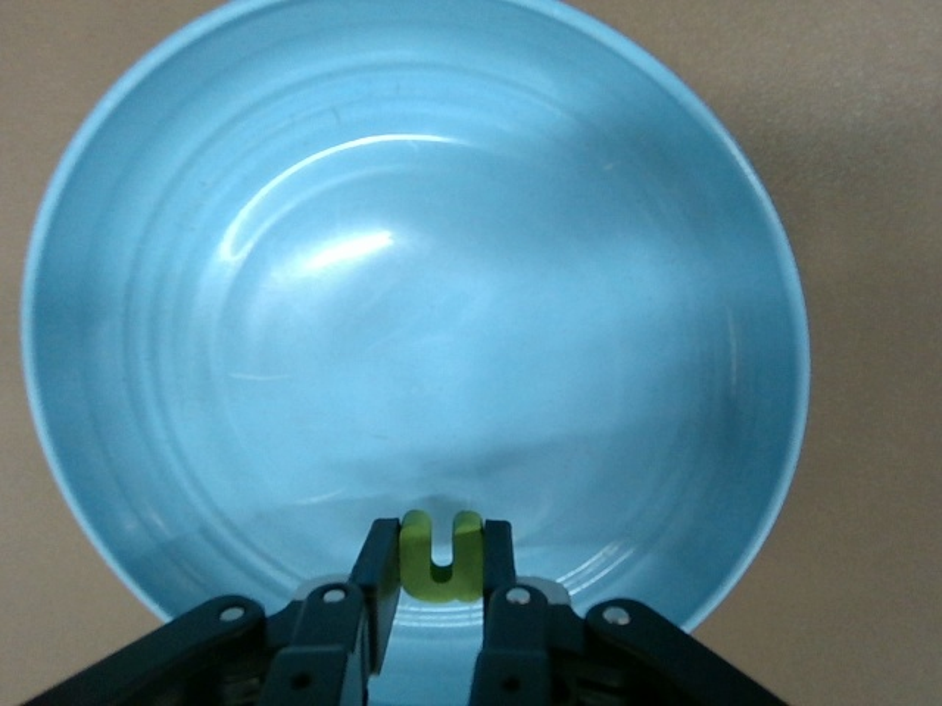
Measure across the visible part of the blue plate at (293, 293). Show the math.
Real size ~ 19.1 cm
Edge pixels: (22, 302), (805, 319)
Size in the image = sqrt((805 - 22)**2 + (319 - 302)**2) = 783 px
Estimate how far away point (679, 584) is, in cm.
15.9
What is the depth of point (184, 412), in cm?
17.1
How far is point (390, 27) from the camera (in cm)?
12.8
